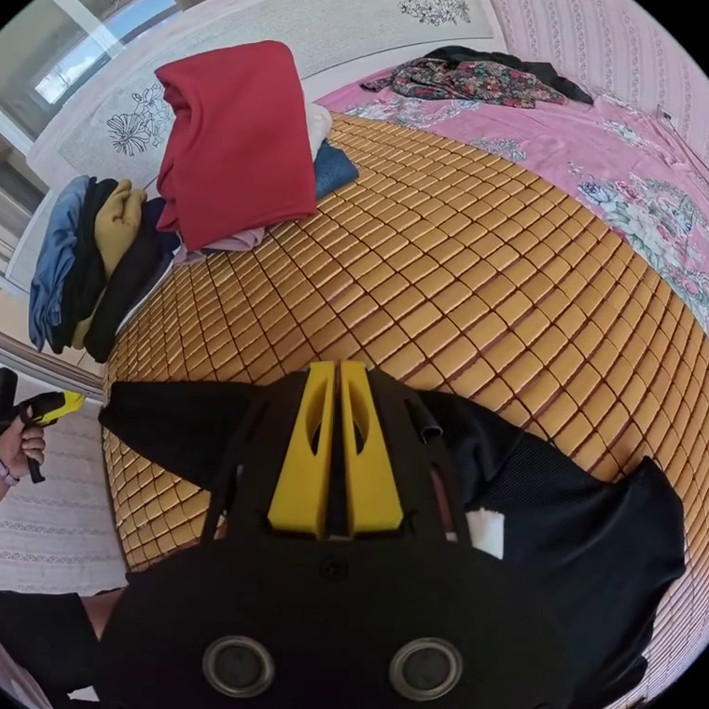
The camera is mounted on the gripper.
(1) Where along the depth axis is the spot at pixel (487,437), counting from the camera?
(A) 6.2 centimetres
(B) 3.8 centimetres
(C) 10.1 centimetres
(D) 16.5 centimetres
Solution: D
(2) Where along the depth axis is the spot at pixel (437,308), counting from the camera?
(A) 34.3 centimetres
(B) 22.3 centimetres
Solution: B
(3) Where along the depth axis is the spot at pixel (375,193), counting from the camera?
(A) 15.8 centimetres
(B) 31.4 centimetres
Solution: B
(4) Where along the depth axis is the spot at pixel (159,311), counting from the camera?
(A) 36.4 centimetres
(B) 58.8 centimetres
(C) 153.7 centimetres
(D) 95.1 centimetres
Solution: A
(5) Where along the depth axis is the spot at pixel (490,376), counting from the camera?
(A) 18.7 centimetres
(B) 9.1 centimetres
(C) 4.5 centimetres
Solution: A
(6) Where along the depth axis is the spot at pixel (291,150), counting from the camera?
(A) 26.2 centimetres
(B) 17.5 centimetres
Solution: A
